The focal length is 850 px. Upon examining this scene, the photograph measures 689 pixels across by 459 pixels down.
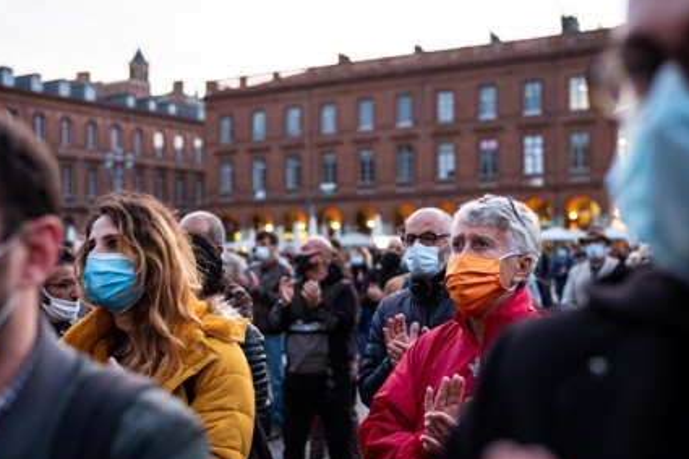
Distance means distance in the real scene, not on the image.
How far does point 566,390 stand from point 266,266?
900 centimetres

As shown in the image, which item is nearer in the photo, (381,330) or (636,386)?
(636,386)

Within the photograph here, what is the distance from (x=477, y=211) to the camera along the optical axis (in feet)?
12.3

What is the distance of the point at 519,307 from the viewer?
3.45m

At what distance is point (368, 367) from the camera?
537cm

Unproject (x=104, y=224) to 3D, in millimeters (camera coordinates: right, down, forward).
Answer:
(-1000, -20, 3532)

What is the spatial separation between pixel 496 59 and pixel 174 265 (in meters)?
44.7

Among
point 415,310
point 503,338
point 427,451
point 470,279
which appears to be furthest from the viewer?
point 415,310

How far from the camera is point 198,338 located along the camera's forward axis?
3.21 metres

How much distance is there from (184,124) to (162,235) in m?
65.5

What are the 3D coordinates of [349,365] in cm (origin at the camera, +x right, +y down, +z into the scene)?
(4, 116, 718)

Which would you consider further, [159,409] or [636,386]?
[159,409]

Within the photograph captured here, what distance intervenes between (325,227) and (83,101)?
20.0 m

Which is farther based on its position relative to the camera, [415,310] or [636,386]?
[415,310]

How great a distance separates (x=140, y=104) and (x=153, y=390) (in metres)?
67.2

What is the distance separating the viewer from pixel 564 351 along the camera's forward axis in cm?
137

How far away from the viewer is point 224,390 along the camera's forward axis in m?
3.08

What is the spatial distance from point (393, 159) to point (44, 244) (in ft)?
160

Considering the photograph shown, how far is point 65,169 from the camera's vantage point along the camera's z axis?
191 feet

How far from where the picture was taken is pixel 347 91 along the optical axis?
50794 mm

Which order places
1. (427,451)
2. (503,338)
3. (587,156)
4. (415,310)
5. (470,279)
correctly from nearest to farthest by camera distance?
(503,338) → (427,451) → (470,279) → (415,310) → (587,156)

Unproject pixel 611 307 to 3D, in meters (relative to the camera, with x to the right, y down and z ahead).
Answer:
(0.43, 0.13, 1.37)

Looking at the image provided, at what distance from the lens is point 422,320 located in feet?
17.9
